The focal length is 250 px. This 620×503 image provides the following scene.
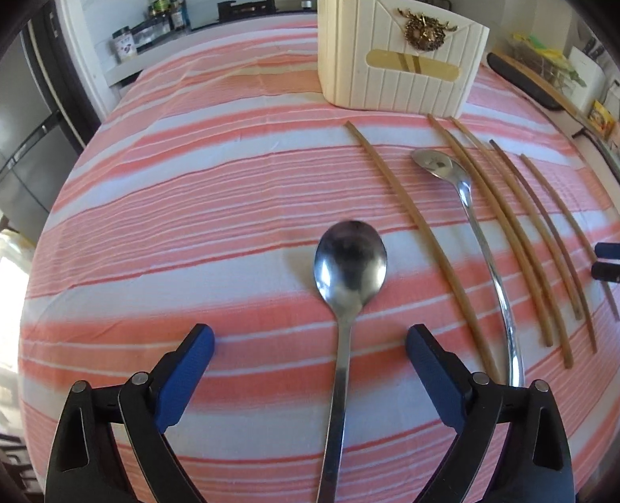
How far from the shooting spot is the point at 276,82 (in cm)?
24.0

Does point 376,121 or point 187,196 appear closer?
point 187,196

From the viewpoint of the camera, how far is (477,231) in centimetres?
13.2

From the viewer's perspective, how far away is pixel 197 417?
0.089 meters

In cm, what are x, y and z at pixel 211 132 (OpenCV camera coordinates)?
(-8.8, -10.8, 19.1)

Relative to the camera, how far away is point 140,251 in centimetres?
13.4

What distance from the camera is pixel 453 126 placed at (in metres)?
0.200

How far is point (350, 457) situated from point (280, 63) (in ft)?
1.388

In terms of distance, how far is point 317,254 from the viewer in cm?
12.1

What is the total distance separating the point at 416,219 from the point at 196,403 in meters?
0.161

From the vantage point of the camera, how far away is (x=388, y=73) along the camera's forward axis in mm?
170

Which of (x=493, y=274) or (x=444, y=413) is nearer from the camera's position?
(x=444, y=413)

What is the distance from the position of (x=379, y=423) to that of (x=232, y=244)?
4.75 inches

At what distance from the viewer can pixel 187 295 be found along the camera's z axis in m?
0.120

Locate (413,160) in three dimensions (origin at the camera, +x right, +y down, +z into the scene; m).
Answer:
(0.080, -0.071, 0.169)

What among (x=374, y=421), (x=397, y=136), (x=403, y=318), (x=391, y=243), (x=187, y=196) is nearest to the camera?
(x=374, y=421)

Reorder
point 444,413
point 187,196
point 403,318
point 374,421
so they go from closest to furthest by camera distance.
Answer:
point 444,413, point 374,421, point 403,318, point 187,196

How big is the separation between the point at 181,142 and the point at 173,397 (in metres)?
0.207

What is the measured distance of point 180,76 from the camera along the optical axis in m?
0.302

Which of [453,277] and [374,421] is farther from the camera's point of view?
[453,277]

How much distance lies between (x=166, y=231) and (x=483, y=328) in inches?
7.91

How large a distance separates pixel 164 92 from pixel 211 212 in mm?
300

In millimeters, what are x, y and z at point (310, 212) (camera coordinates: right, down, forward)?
(0, -23, 145)
